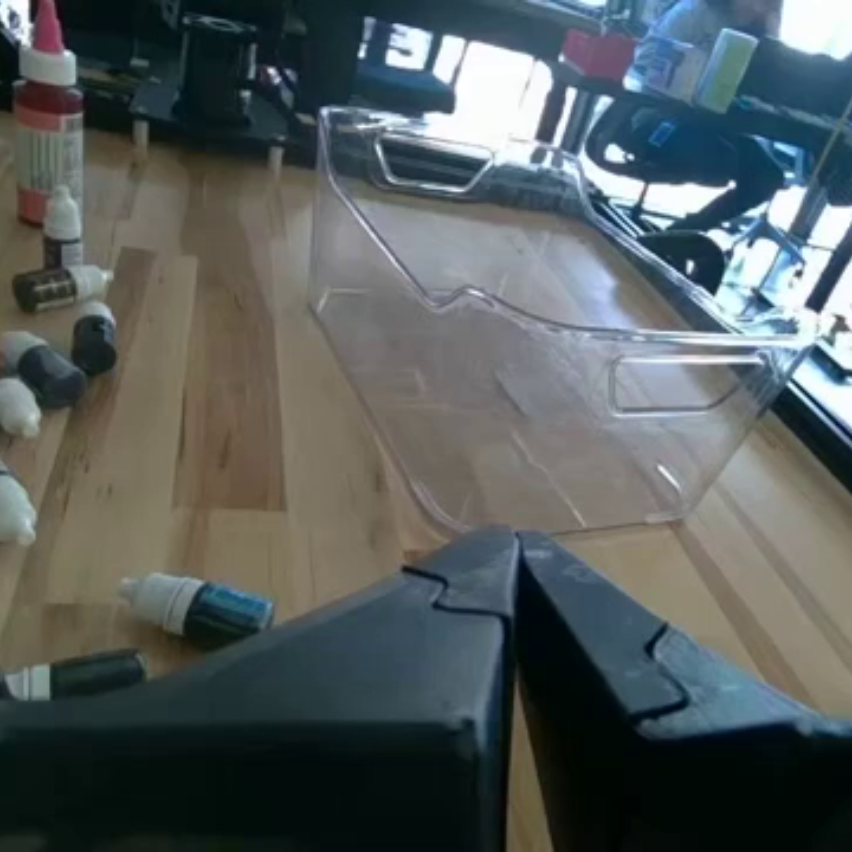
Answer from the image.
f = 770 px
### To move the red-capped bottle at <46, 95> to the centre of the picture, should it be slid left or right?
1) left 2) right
2)

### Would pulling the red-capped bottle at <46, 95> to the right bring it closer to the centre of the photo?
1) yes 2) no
1)

